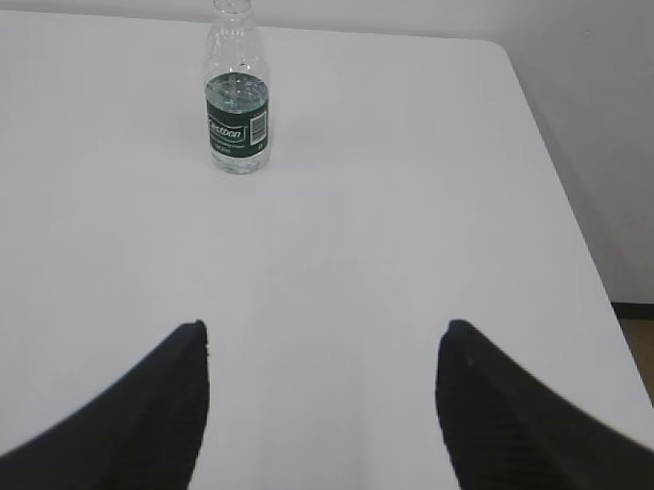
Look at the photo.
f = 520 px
Q: Give the depth of the spot at pixel (330, 107) relative to the camera. (in centimeters) Number only.
A: 59.7
Q: Could you estimate how far the spot at pixel (483, 280) is from the camera in centimeters? Number only.
A: 46.0
Q: At what distance from the camera does the bottle at (238, 94) appear in centimeters? Number only.
A: 43.9
Q: For the log: distance between the bottle at (238, 94) and the spot at pixel (362, 312) in centimeters? Number only.
A: 21.1
Q: Depth estimate for the spot at pixel (362, 312), please. (in centimeters) Number only.
A: 42.9
Q: Depth reading at the spot at pixel (304, 343) in centimeters? Number only.
A: 40.7
Q: From where the camera is, is the spot at pixel (309, 16) the more distant one compared to the spot at pixel (349, 286)? Reply YES or NO.
A: YES
Q: Would you say the spot at pixel (62, 441) sits under 10 centimeters away from the camera? Reply YES or NO.
A: YES
